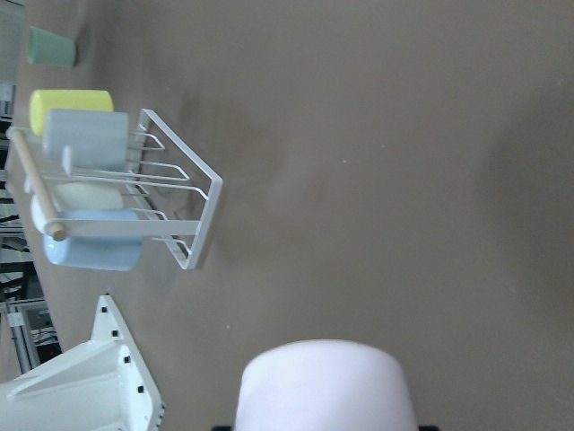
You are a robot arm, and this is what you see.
Tell me how far into the scene pixel [276, 399] sits, measured from the camera.
Approximately 12.0 centimeters.
If I'm looking through this camera, how far away is pixel [62, 323]?
Maybe 100.3 centimeters.
At what distance from the camera does pixel [530, 41] appear?
Depth: 24.5 centimeters.
Can you measure pixel [420, 233] to pixel [62, 323]?
About 98.5 centimeters apart.
How far is pixel [222, 145] from where the picture was taken?
It's about 48.8 centimeters away.
which one is more distant pixel [228, 74] or pixel [420, 233]
pixel [228, 74]
From the camera, how far is pixel [367, 153]?
I'd say 33.4 centimeters.
